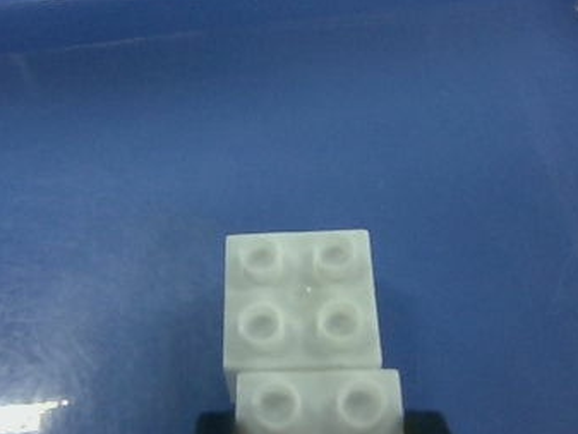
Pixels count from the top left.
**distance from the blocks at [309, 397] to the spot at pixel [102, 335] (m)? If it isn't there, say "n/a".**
Around 0.059 m.

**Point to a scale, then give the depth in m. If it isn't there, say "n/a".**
n/a

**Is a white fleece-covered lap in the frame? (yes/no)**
No.

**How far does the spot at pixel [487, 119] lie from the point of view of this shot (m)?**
Around 0.219 m.

